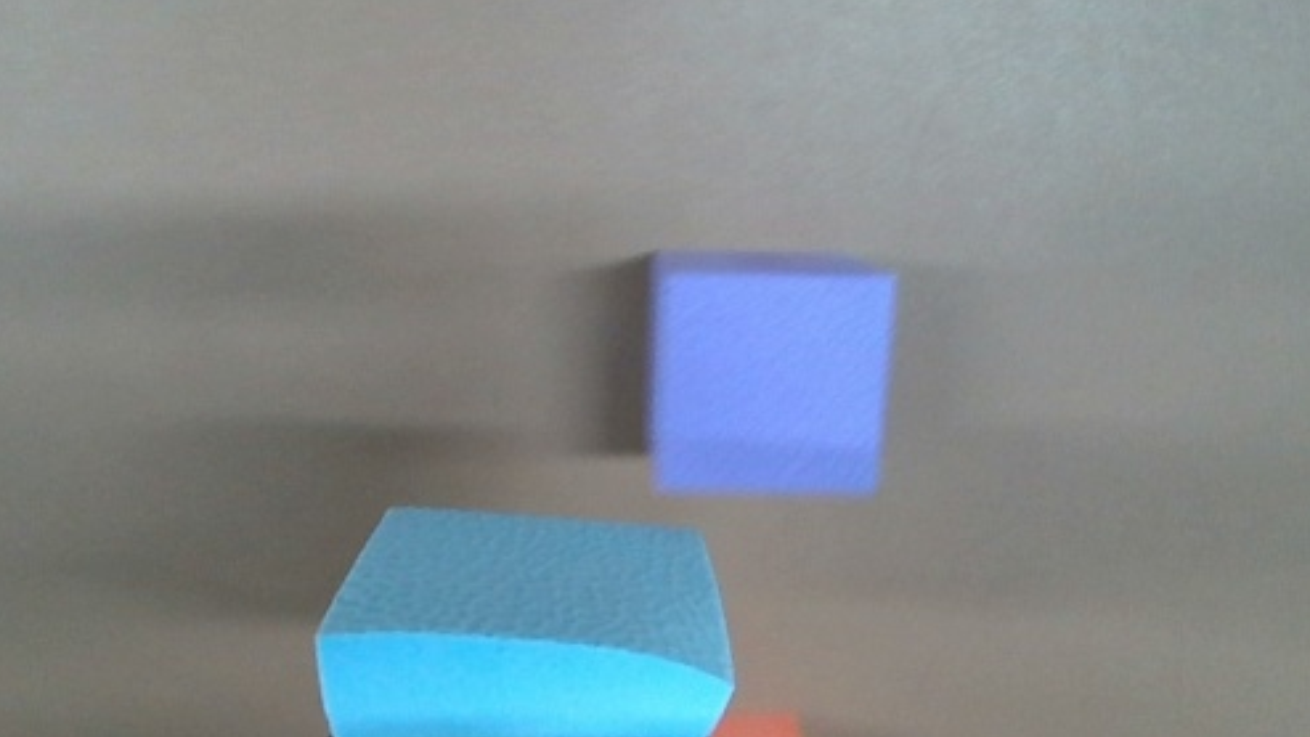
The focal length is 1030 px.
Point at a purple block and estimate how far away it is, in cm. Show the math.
Location: (770, 351)
Edge pixels: (652, 371), (885, 376)
Apparent size = √((885 - 652)² + (376 - 371)²) = 233 px
Actual size ≈ 6.2 cm
Depth = focal length × actual size / apparent size = 1030 × 6.2 / 233 = 27.4 cm
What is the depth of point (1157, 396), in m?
0.330
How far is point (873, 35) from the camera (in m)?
0.302
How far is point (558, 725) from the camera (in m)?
0.136
